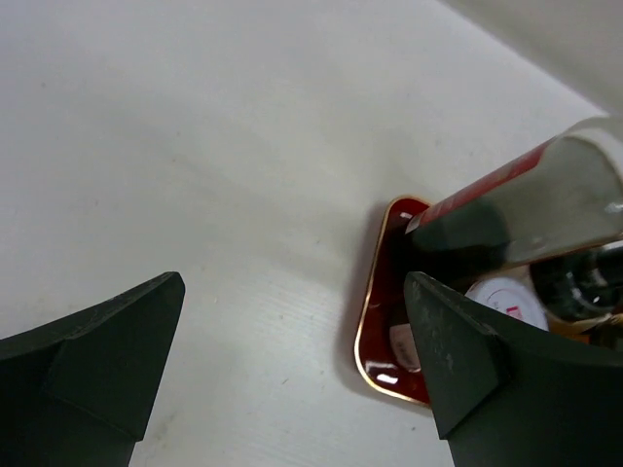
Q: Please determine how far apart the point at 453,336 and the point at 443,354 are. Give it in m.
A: 0.011
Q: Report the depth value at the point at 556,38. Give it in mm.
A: 498
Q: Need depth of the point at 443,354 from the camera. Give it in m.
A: 0.110
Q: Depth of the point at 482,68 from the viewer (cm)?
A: 45.8
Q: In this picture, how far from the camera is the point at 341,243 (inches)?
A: 12.5
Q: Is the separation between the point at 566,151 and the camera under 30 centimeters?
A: Yep.
